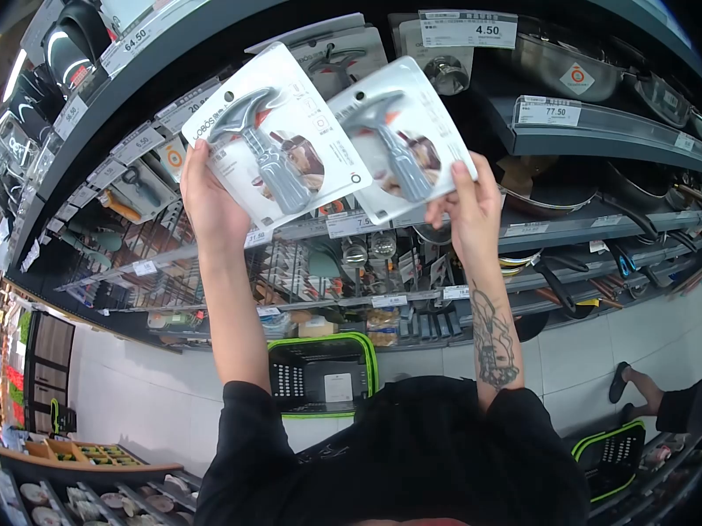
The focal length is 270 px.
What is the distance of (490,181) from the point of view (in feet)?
0.905

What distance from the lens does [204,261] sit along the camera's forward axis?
26.5cm

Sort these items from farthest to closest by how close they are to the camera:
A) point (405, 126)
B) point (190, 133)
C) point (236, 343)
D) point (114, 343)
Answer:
point (114, 343), point (236, 343), point (405, 126), point (190, 133)

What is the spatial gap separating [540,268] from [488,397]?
1.397ft

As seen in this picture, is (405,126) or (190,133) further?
(405,126)

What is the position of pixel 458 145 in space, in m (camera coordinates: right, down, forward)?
(0.122, -0.133, 0.269)

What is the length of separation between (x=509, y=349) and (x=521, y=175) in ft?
1.236

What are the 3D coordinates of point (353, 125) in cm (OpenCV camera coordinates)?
(0.4, -15.2, 27.3)

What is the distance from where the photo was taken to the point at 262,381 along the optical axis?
0.358 meters

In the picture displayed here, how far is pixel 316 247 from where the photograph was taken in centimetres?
78.2

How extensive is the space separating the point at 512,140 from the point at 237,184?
0.328 meters

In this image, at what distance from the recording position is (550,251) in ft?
2.135

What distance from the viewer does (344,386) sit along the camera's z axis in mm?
1426

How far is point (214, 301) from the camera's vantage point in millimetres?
299

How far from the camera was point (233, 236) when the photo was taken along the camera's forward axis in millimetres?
277

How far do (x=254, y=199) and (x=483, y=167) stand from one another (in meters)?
0.264

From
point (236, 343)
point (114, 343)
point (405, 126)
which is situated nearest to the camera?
point (405, 126)

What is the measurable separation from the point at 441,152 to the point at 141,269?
2.397 ft

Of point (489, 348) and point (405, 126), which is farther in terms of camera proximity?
point (489, 348)

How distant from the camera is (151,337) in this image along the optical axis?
1.682 meters

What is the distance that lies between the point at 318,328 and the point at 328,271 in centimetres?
70.2

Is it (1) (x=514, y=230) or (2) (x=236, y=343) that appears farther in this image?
(1) (x=514, y=230)

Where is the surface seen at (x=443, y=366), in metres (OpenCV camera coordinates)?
(0.519, 0.575, 1.376)
